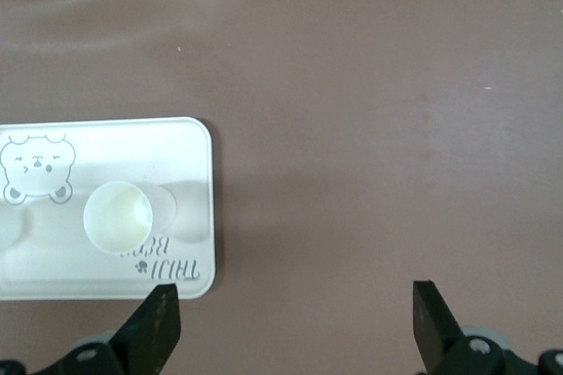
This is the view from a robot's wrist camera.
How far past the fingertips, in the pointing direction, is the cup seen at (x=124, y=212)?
313 millimetres.
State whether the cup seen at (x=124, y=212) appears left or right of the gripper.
Left.
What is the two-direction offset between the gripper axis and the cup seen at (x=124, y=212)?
225 millimetres to the left and 59 millimetres down.
